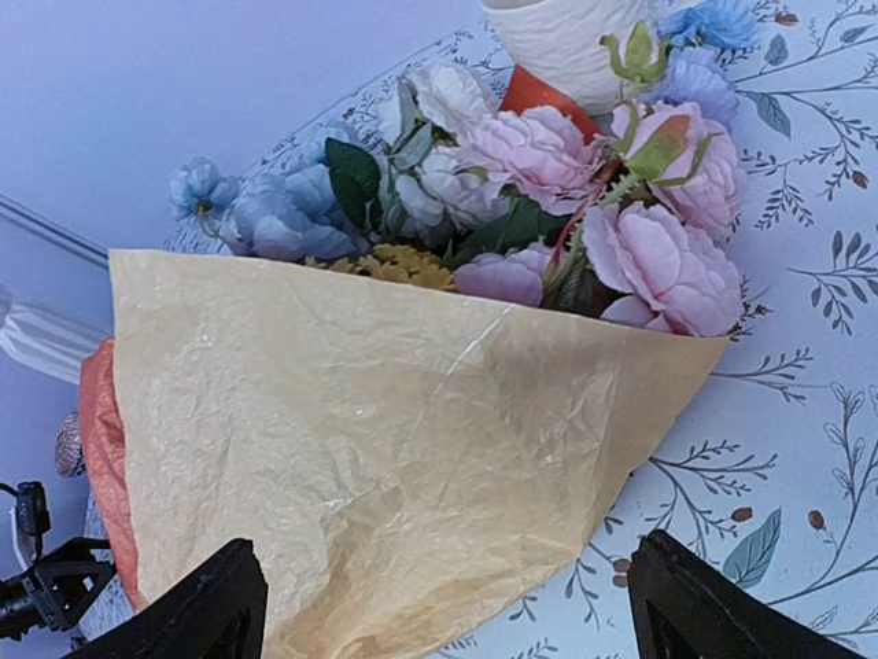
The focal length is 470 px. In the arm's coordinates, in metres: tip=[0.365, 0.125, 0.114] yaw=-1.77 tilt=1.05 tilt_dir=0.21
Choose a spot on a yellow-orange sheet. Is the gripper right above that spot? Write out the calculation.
Yellow-orange sheet: at (384, 440)
Where the gripper would land: (580, 550)
Offset right in the image ≈ -0.064 m
Offset up in the image ≈ 0.048 m
Image right, in the arm's axes = (cos(yaw), sin(yaw)) = (cos(-1.77), sin(-1.77)) = (-0.198, -0.980)
Image up, in the arm's axes = (-sin(yaw), cos(yaw)) = (0.980, -0.198)
Move = offset right · image right + offset up · image up = -0.064 · (-0.198, -0.980) + 0.048 · (0.980, -0.198) = (0.060, 0.053) m
New position = tip + move = (0.365, 0.125) + (0.060, 0.053) = (0.425, 0.178) m
Length of the move = √(0.060² + 0.053²) = 0.080 m
Lined up (within 0.02 m)? 0.080 ≥ 0.02, so no
